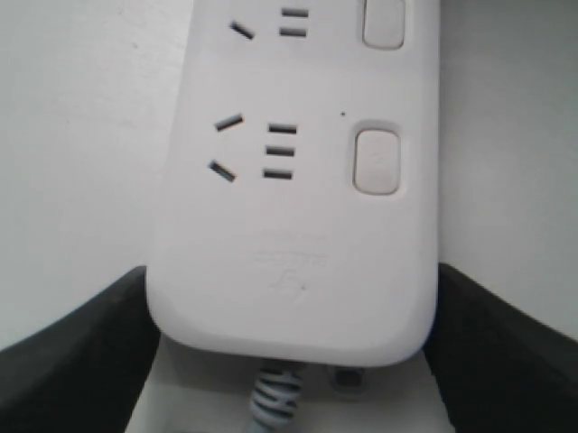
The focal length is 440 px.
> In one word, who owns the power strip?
Unknown
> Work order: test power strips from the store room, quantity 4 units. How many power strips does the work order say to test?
The work order says to test 4 units.
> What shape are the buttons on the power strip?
Rounded rectangles
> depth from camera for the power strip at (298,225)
around 4.4 inches
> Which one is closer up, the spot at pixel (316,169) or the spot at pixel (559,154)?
the spot at pixel (316,169)
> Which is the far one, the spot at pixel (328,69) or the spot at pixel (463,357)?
the spot at pixel (328,69)
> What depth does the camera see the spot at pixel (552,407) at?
around 2.7 inches
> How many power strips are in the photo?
There is one power strip.
